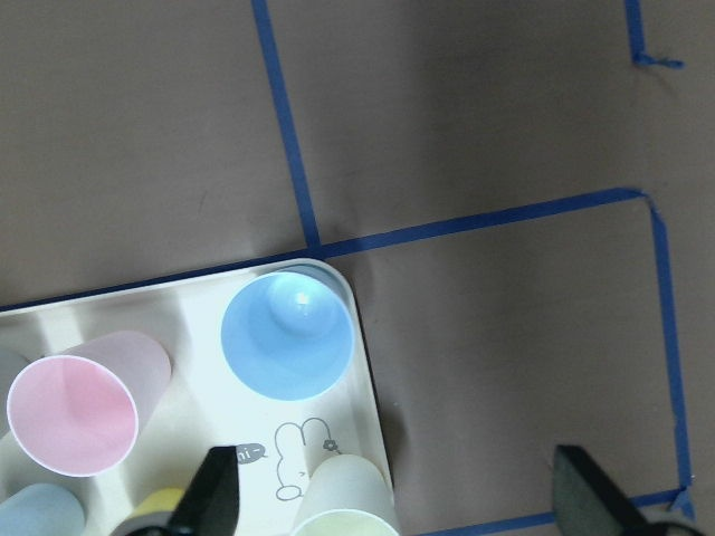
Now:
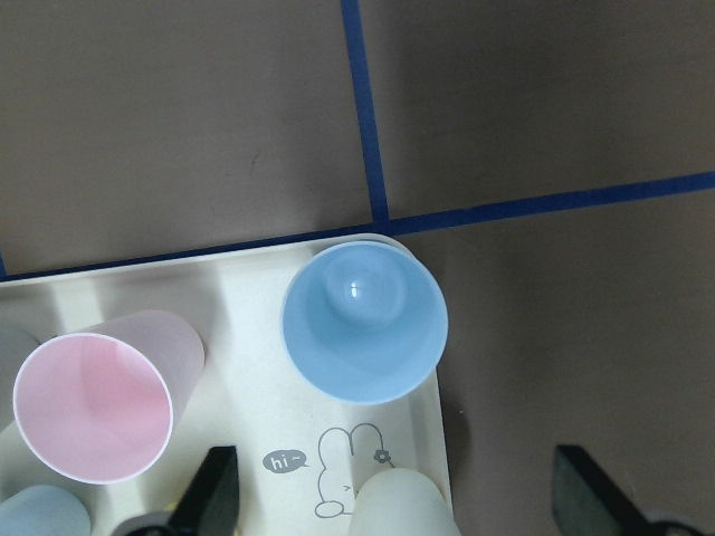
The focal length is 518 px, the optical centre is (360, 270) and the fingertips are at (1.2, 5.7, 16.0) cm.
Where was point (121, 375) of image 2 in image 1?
[96, 388]
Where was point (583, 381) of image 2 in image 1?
[498, 374]
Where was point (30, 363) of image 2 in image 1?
[20, 380]
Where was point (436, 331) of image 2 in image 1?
[349, 342]
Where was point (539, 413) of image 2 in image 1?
[462, 403]
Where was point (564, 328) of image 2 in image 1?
[478, 330]
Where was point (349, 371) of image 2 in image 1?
[285, 376]
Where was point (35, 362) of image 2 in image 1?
[24, 379]
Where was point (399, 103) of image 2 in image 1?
[321, 148]
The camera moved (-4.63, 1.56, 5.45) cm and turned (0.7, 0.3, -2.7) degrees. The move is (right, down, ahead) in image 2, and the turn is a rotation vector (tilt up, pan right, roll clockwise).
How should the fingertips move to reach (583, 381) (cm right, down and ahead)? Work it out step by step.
Match in image 1: (498, 374)
Lens distortion: small
Corrected for the turn = (498, 374) rotated by (-0.7, -0.3, 2.7) degrees = (490, 387)
Disparity in x = 490 - 583 = -93 px
Pixels from centre = 490 - 360 = 130 px
Depth = (focal length * move right - pixels from centre * move ahead) / disparity = (518 * (-4.63) - 130 * 5.45) / (-93) = (-2398.34 - 708.5) / (-93) = -3106.84 / (-93) = 33.4 cm
Right of the camera = (x - centre x) * depth / focal length = (583 - 360) * 33.4 / 518 = 14.4 cm
Down from the camera = (y - centre y) * depth / focal length = (381 - 270) * 33.4 / 518 = 7.2 cm
From the fingertips = (right, down, depth) - fingertips = (14.4, 7.2, 33.4) - (1.2, 5.7, 16.0) = (13.2, 1.5, 17.4) cm
Would closing now pinch that exact spot? no
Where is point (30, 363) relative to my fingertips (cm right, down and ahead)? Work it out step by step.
Match in image 1: (20, 380)
Lens distortion: small
Corrected for the turn = (20, 380) rotated by (-0.7, -0.3, 2.7) degrees = (10, 371)
Disparity in x = 10 - 30 = -20 px
Pixels from centre = 10 - 360 = -350 px
Depth = (focal length * move right - pixels from centre * move ahead) / disparity = (518 * (-4.63) - (-350) * 5.45) / (-20) = (-2398.34 - (-1907.5)) / (-20) = -490.84 / (-20) = 24.5 cm
Right of the camera = (x - centre x) * depth / focal length = (30 - 360) * 24.5 / 518 = -15.6 cm
Down from the camera = (y - centre y) * depth / focal length = (363 - 270) * 24.5 / 518 = 4.4 cm
From the fingertips = (right, down, depth) - fingertips = (-15.6, 4.4, 24.5) - (1.2, 5.7, 16.0) = (-16.8, -1.3, 8.5) cm
Would closing now pinch that exact spot? no
